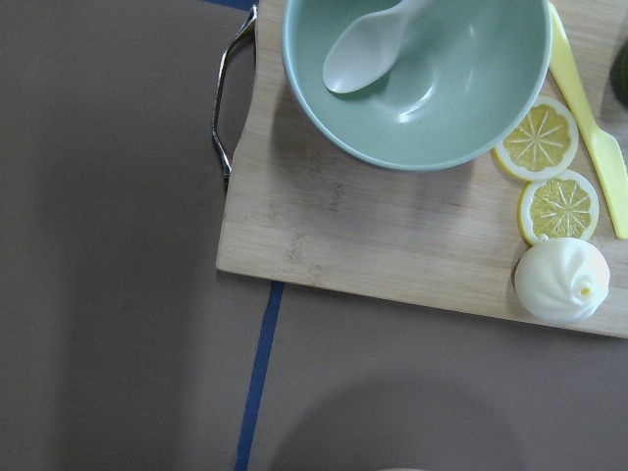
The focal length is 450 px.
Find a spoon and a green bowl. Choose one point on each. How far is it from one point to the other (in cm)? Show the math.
Spoon: pixel (367, 48), depth: about 26.5 cm
Green bowl: pixel (465, 78), depth: about 27.0 cm
Gap across the image: about 6.1 cm
Depth gap = 27.0 - 26.5 = 0.5 cm
Total distance = sqrt(gap across the image^2 + depth gap^2) = sqrt(6.1^2 + 0.5^2) = 6.1 cm
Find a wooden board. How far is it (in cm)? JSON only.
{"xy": [319, 218], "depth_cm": 30.6}
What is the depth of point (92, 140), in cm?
30.0
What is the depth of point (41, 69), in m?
0.294
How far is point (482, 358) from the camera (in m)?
0.334
